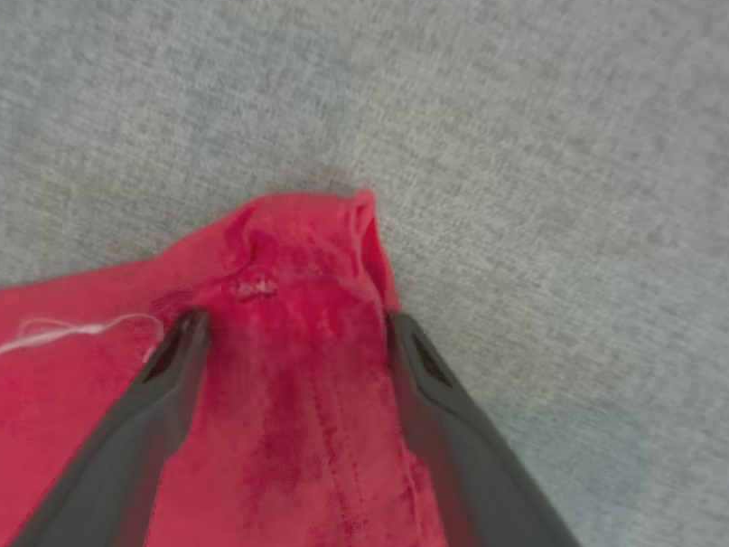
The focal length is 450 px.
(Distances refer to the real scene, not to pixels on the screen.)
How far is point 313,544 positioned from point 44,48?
0.126 m

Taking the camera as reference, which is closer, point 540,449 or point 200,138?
point 200,138

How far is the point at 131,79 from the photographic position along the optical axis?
3.17 inches

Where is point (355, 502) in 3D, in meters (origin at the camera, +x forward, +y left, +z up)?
(0.106, 0.002, -0.055)

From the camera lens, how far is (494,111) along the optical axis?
3.75 inches

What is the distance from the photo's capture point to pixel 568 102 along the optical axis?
98mm

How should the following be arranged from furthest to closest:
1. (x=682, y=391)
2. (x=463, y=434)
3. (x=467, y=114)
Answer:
1. (x=682, y=391)
2. (x=467, y=114)
3. (x=463, y=434)

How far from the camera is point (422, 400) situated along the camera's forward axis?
80 millimetres

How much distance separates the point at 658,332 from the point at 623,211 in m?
0.029

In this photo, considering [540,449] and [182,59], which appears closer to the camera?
[182,59]

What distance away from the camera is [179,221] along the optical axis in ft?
0.286

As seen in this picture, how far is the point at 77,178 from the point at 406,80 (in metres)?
0.070

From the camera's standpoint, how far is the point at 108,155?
0.270 ft

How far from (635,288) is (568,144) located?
0.117 ft

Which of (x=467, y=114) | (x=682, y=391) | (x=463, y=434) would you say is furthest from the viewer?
(x=682, y=391)

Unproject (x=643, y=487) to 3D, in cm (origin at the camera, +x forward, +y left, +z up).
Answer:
(12.0, -6.8, -5.3)

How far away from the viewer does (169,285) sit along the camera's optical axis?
8.9 centimetres

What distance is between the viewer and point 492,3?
92 mm

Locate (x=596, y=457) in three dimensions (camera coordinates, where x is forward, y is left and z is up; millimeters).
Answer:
(115, -54, -44)

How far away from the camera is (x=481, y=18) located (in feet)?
0.300

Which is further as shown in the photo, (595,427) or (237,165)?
(595,427)

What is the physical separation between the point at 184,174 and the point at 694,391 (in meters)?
0.126

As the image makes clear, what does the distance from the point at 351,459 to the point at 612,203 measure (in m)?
0.079
